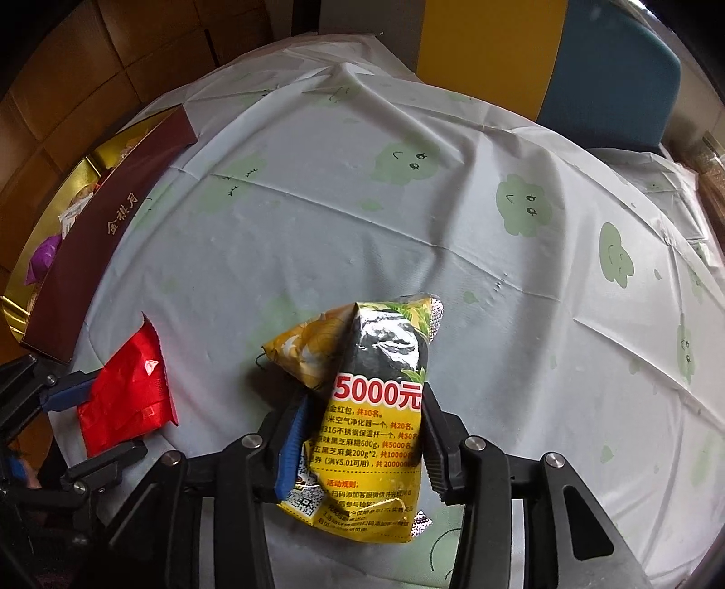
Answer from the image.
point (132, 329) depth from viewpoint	13.8 centimetres
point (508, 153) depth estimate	18.8 centimetres
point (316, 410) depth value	10.2 centimetres
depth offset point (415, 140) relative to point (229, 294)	4.8 centimetres
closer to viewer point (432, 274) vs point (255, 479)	point (255, 479)
